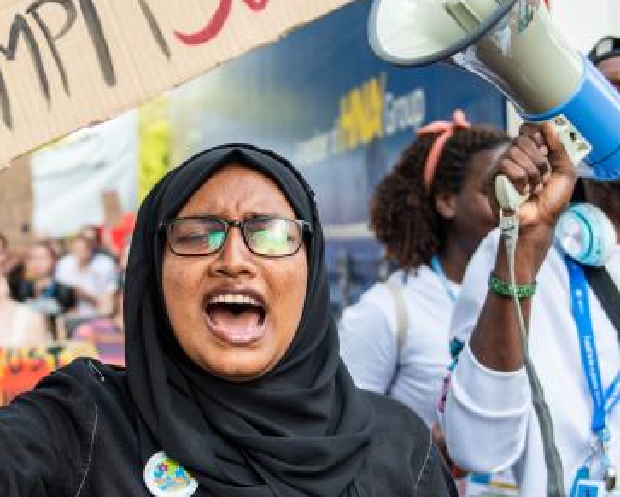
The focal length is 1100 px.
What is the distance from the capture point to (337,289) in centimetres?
635

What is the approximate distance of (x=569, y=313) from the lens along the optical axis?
7.92 ft

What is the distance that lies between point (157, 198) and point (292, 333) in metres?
0.34

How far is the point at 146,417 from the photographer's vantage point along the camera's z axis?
70.5 inches

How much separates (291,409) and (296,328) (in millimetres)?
153

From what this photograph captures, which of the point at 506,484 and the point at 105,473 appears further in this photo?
the point at 506,484

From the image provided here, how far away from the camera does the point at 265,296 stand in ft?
6.20

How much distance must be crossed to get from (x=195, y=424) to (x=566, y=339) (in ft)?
3.02

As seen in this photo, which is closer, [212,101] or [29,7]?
[29,7]

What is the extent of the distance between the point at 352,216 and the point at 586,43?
270cm

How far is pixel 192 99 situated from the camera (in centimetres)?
1264

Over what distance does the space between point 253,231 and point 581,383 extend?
871 mm

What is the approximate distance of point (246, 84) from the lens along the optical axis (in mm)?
8837

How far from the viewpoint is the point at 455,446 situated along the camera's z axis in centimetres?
234

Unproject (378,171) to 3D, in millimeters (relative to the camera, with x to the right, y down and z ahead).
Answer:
(306, -349, 5037)

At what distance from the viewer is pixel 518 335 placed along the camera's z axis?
87.6 inches

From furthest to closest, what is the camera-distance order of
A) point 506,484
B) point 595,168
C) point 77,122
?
point 506,484 > point 595,168 > point 77,122

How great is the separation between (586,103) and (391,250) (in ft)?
5.20

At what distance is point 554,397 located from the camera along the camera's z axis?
92.4 inches

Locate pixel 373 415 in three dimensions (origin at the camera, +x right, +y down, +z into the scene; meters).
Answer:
(0.11, 0.30, 2.00)

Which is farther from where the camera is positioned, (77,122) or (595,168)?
(595,168)

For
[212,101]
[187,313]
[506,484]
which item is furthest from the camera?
[212,101]

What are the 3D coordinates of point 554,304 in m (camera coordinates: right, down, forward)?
(0.52, 0.12, 2.42)
